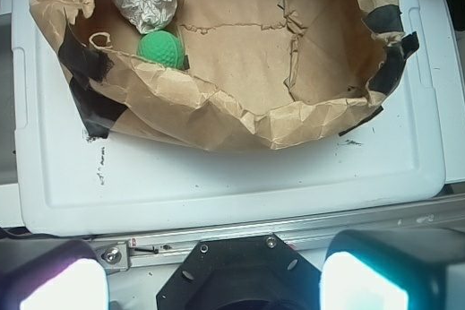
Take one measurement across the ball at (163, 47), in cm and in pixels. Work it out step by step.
True span ≈ 3.9 cm
Edges: (139, 40), (184, 54)
Span in the image = √((184 − 139)² + (54 − 40)²) = 47 px
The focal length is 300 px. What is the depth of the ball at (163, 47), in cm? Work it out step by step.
Depth = focal length × true span / span in the image = 300 × 3.9 / 47 = 24.9 cm
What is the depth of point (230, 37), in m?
0.29
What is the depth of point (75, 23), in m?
0.20
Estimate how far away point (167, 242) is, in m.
0.28
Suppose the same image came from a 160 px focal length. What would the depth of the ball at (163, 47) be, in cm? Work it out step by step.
Depth = focal length × true span / span in the image = 160 × 3.9 / 47 = 13.3 cm
